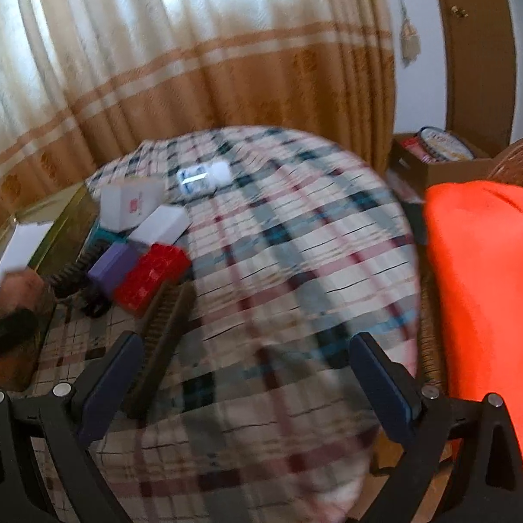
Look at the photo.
If the purple block at pixel (120, 258) slid sideways at a constant speed, which way, right or left, would get it out of the photo sooner?
[A] left
[B] right
-> [A] left
To slide the purple block at pixel (120, 258) away from the white pill bottle at pixel (199, 180), which way do I push it, left or right, from the camera's view?
[A] right
[B] left
-> [B] left
